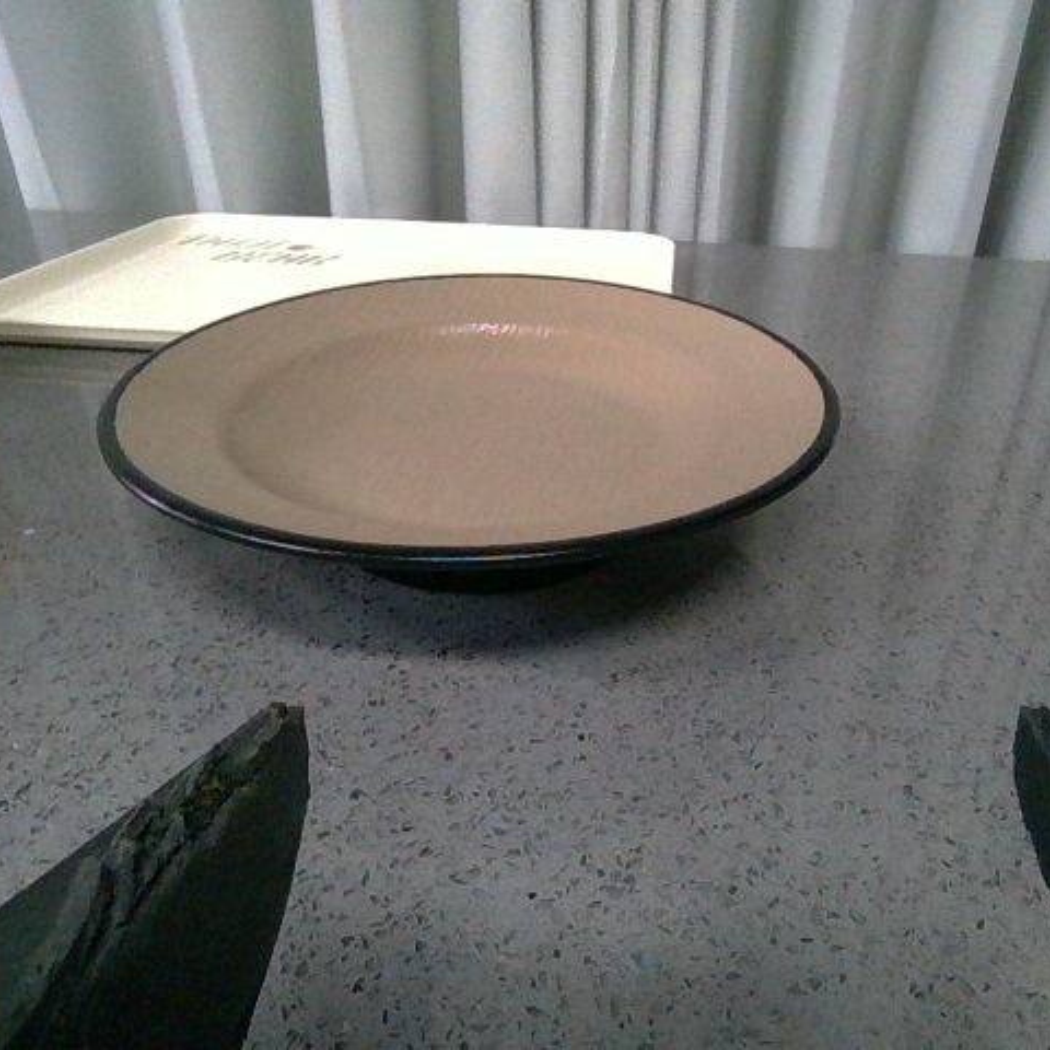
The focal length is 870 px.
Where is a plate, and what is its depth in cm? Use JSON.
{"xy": [436, 432], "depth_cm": 31.3}
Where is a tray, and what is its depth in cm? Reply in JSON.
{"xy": [173, 274], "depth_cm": 56.9}
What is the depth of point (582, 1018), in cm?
14.8
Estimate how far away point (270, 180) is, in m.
0.688
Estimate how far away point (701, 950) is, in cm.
15.9
